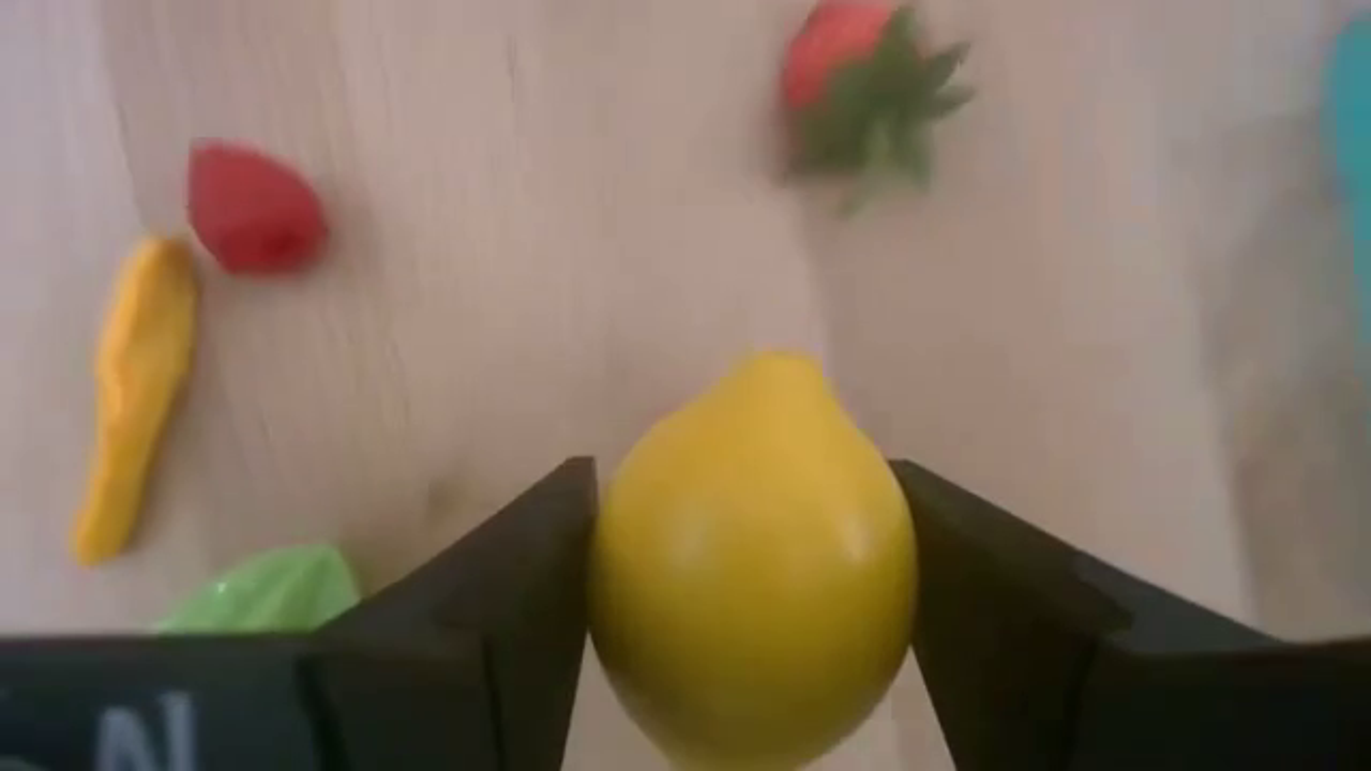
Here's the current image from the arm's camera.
How far back from the lens is the smooth yellow toy lemon at (755, 527) (cm)?
Answer:
7.8
Give the true size of the yellow pepper at (144, 352) along its longest axis. I need it in cm.
Answer:
6.6
